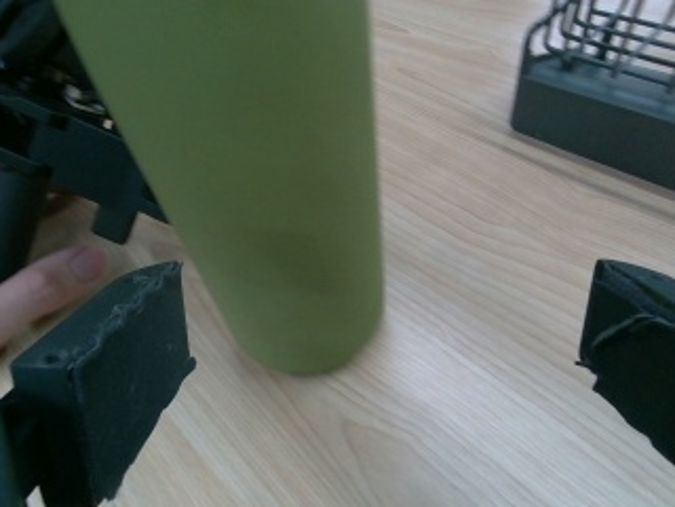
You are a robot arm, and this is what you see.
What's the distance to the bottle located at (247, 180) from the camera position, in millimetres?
about 113 millimetres
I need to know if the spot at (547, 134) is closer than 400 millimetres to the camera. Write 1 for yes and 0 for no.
1
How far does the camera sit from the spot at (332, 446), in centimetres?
about 17.5 centimetres
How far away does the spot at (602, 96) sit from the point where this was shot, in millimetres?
about 242 millimetres
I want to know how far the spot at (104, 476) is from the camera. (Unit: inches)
about 2.6 inches
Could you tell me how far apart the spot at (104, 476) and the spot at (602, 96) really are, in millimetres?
about 274 millimetres
